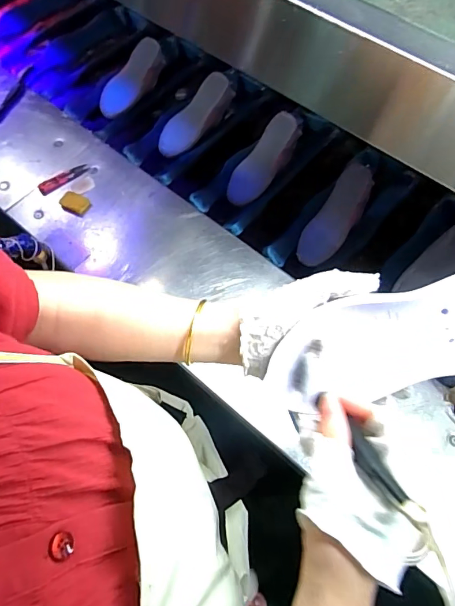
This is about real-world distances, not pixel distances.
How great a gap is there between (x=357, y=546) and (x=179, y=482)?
0.393 ft

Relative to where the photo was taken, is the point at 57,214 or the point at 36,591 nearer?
the point at 36,591

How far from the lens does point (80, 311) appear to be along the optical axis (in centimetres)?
36.1

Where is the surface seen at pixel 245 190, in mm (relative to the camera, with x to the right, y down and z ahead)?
(35, -226, 871)

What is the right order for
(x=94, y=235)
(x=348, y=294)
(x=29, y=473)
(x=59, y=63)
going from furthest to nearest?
(x=59, y=63), (x=94, y=235), (x=348, y=294), (x=29, y=473)

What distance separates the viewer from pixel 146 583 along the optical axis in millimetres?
212

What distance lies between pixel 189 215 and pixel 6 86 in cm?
56.2

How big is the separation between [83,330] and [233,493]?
23.7 centimetres

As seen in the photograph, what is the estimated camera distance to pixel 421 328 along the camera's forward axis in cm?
34.3

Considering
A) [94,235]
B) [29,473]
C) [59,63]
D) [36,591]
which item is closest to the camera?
[36,591]

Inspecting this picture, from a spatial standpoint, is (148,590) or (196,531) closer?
(148,590)

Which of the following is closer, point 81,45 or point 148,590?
point 148,590

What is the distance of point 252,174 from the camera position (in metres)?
0.870

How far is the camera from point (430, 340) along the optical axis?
342 millimetres

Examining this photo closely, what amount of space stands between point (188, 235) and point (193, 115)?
325 mm

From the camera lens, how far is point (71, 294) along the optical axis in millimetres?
364

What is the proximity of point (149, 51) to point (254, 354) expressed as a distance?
0.908m

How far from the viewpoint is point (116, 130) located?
3.515 feet

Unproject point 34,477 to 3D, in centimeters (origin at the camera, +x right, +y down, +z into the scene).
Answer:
(-9.8, 8.9, 22.0)

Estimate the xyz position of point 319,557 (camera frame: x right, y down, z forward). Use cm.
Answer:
(5.3, 14.6, 24.8)

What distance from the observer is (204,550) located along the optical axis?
0.277 metres

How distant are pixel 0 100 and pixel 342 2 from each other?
85.9 cm

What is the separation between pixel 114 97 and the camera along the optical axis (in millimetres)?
974
